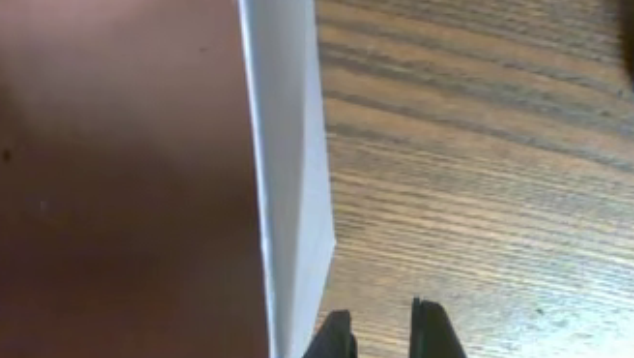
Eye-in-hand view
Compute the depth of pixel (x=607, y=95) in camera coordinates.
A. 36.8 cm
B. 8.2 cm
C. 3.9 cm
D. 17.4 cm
D.

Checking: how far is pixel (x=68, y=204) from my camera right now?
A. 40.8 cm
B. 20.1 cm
B.

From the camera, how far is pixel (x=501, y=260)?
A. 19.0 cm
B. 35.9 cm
A.

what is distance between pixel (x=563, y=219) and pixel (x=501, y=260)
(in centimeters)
2.2 cm

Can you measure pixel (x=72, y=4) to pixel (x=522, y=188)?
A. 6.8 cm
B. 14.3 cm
B.

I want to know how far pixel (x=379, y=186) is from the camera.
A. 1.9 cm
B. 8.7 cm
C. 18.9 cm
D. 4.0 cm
C.

